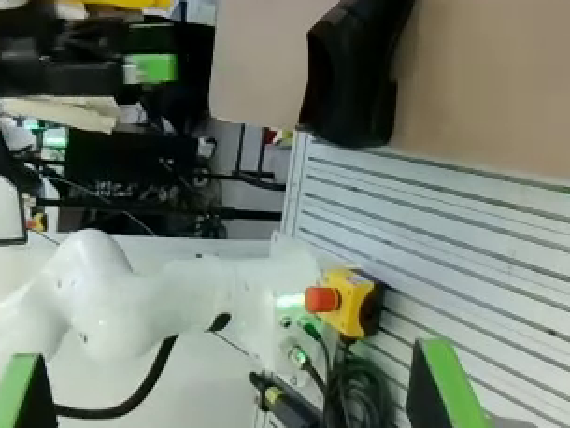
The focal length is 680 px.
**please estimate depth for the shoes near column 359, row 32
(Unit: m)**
About 0.672 m.

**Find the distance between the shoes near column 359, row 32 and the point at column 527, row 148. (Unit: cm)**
About 21.4 cm.

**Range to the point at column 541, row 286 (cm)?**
About 71.2 cm.

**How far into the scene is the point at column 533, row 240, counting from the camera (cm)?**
About 72.4 cm.

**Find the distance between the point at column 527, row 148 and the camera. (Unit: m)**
About 0.567 m.

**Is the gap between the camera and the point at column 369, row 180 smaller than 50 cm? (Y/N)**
N.

